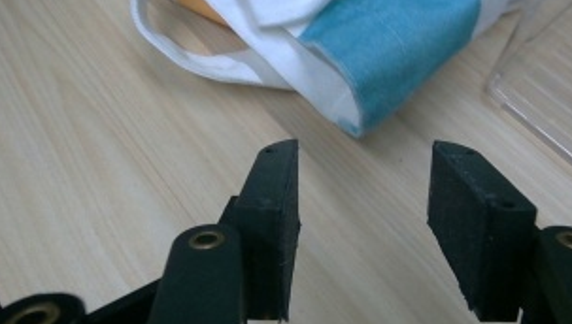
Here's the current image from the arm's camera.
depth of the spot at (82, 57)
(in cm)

22.4

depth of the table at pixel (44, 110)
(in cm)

21.5

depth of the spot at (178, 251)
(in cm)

6.9

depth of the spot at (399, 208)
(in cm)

16.8

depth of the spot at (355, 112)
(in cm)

15.2

